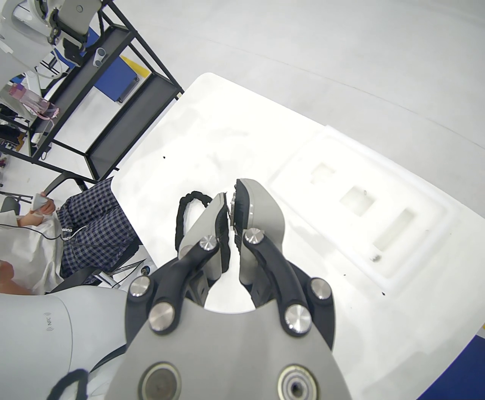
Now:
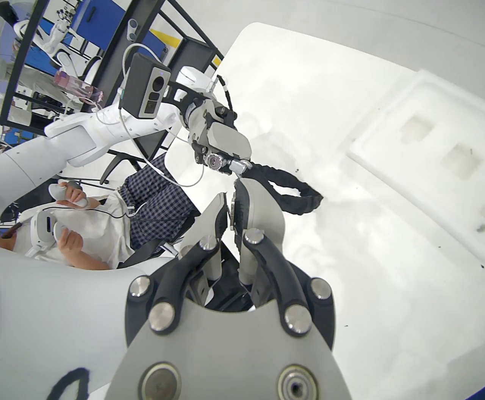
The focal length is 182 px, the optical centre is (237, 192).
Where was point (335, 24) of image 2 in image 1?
[287, 81]
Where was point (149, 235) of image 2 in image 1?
[83, 263]
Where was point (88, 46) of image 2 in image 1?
[57, 62]
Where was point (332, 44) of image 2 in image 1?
[266, 100]
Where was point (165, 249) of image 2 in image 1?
[101, 279]
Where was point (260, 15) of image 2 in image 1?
[227, 64]
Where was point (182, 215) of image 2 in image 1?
[124, 241]
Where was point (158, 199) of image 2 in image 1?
[99, 223]
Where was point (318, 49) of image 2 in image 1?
[256, 101]
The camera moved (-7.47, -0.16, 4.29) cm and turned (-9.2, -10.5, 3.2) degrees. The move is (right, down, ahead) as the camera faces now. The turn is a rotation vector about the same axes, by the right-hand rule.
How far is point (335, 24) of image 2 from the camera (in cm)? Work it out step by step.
Same point in image 1: (287, 81)
Lens distortion: too large to triangulate
Depth by eye ≈ 105.2 cm
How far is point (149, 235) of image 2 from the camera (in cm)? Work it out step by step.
Same point in image 1: (83, 263)
Lens distortion: too large to triangulate
Depth by eye ≈ 80.9 cm
